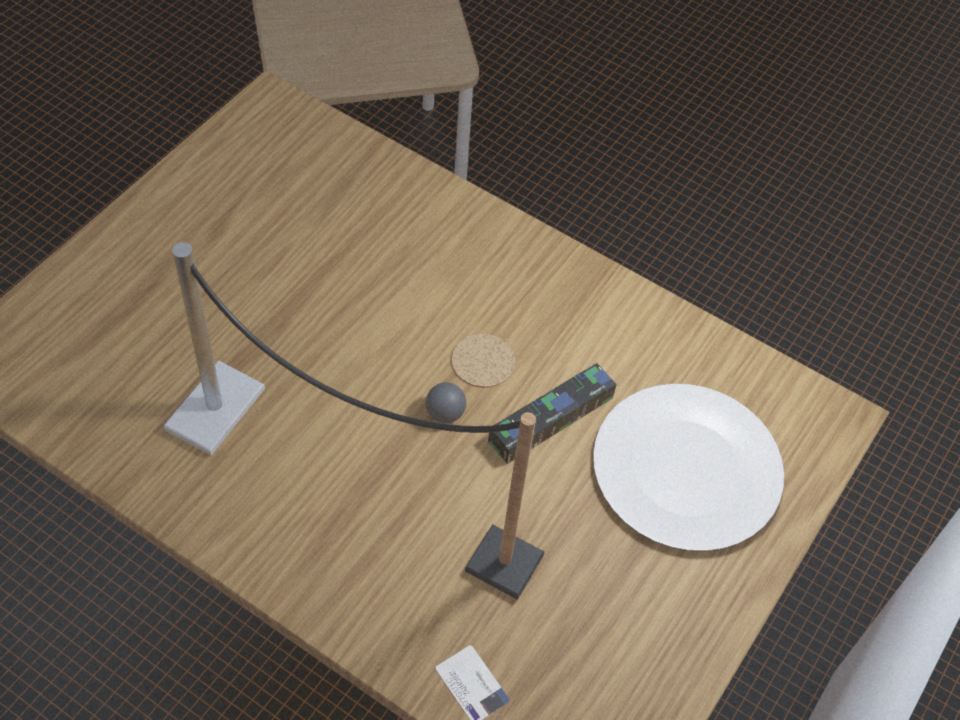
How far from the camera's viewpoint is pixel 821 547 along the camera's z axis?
2.626 meters

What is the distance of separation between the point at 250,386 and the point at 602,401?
0.491 meters

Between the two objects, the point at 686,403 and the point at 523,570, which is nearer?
the point at 523,570

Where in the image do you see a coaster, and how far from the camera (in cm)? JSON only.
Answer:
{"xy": [483, 360], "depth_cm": 186.0}

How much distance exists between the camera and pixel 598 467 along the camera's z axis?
1.758 m

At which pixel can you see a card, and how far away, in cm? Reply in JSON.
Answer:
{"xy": [472, 684], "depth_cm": 159.0}

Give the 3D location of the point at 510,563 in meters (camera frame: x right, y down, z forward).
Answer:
(0.039, 0.262, 1.669)

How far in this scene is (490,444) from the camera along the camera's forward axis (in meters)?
1.785

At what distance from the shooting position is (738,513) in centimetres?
173.5

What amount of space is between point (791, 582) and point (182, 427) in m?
1.357

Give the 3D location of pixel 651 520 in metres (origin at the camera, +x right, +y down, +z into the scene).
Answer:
(0.227, 0.213, 1.720)

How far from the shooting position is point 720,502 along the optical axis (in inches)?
68.90

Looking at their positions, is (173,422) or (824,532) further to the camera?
(824,532)

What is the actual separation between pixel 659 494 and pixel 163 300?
76.7 centimetres

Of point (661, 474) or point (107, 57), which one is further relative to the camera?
point (107, 57)

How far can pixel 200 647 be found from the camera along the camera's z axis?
2433 millimetres

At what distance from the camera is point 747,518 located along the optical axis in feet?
5.674

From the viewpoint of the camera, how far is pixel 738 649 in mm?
1636

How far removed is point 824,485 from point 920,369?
1.234m
